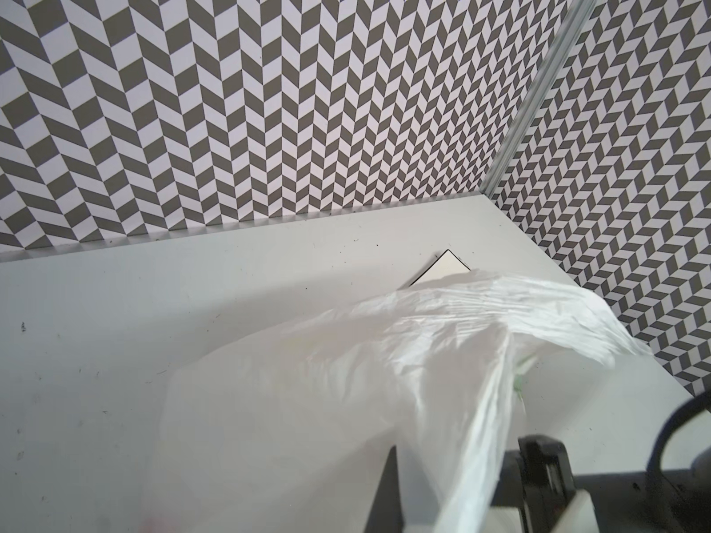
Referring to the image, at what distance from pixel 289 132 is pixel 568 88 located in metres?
0.608

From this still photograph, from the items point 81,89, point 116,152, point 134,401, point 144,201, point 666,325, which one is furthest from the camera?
point 666,325

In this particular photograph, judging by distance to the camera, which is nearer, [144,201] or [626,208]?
[144,201]

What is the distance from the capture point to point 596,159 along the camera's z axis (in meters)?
0.599

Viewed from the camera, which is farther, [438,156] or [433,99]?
[438,156]

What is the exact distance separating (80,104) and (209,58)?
14.0cm

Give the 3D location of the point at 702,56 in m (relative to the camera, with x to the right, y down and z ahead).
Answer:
(0.576, -0.331, 0.448)

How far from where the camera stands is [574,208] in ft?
2.134

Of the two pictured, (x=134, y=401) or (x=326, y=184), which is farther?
(x=326, y=184)

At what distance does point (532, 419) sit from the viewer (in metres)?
0.386

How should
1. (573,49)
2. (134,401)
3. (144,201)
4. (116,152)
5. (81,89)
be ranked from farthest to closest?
(573,49) → (144,201) → (116,152) → (81,89) → (134,401)

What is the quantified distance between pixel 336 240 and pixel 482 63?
43.1 centimetres

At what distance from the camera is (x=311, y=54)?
44.1 cm

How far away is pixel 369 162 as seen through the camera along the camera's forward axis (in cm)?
60.1

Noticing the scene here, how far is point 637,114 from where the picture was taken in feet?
1.737

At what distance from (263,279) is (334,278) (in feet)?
0.352

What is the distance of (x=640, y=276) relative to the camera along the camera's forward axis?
55.7 cm

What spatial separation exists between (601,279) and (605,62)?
418mm

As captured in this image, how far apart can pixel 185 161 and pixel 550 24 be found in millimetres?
719

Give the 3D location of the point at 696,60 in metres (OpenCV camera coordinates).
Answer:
(0.574, -0.330, 0.456)

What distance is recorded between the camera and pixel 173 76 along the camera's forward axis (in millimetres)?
391

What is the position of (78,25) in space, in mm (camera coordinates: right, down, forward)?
(-258, -212, 339)

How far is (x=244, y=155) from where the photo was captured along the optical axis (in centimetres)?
48.6
